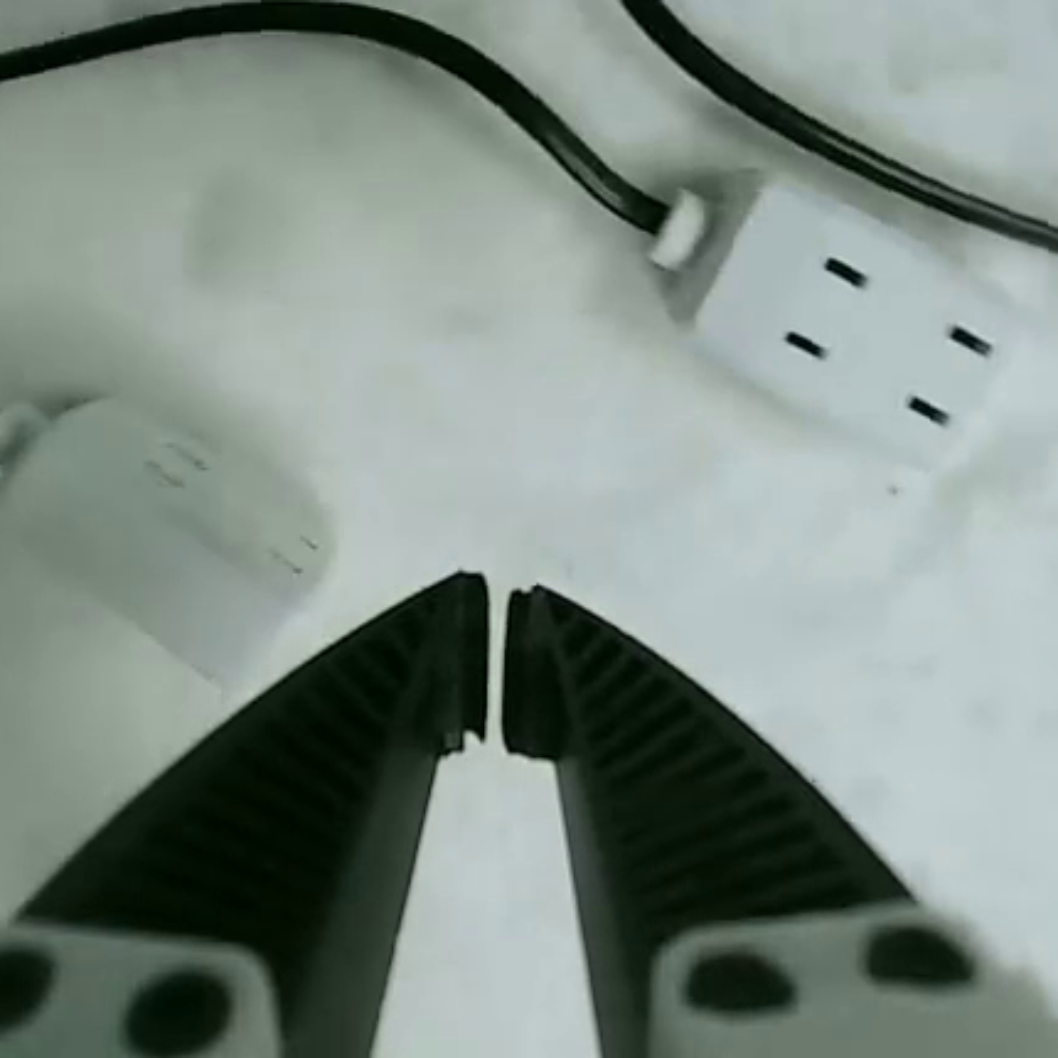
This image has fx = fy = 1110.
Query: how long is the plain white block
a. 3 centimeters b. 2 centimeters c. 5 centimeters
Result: c.
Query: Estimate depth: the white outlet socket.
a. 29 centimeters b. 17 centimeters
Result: b.
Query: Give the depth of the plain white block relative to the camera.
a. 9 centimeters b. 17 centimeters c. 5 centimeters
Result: b.
